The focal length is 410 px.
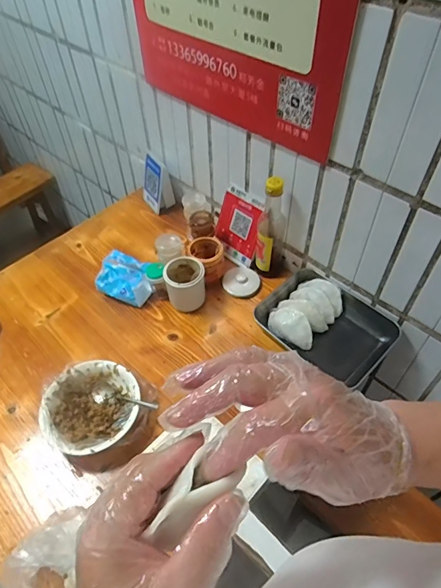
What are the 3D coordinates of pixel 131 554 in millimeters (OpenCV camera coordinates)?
(-47, 138, 218)

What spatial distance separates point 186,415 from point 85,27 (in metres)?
1.07

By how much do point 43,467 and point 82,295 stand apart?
385 millimetres

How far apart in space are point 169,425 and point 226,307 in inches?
26.45

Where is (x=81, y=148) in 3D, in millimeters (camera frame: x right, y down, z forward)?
(-479, -502, 1412)

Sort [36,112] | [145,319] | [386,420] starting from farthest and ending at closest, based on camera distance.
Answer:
[36,112], [145,319], [386,420]

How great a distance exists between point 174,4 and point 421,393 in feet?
3.07

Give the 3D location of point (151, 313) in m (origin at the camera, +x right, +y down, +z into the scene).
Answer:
(-0.155, 0.043, 0.920)

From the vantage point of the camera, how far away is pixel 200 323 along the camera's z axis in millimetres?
892

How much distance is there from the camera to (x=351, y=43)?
57.1cm

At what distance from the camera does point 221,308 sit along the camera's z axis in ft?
3.03

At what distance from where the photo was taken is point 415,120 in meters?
0.58

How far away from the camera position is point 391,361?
93.8 centimetres

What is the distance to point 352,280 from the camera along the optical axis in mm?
853

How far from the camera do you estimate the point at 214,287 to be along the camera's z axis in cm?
92.9

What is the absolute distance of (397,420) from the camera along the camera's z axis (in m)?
0.27

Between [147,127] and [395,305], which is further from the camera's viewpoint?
[147,127]

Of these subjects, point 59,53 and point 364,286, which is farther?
point 59,53

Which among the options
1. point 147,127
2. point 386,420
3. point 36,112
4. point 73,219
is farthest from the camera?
point 73,219

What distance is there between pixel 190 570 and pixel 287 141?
0.70m

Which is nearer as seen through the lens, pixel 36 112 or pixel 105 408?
pixel 105 408

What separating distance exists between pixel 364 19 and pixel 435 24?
92mm

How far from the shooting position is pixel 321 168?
74.0 cm
